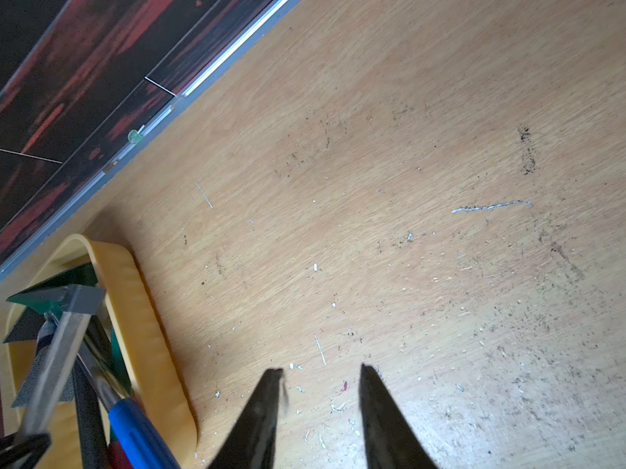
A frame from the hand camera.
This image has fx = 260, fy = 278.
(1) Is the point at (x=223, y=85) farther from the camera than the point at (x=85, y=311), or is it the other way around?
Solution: The point at (x=223, y=85) lies farther out.
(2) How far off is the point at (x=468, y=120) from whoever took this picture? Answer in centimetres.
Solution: About 27 cm from the camera.
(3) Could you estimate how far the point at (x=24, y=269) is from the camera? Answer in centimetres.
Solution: Approximately 55 cm.
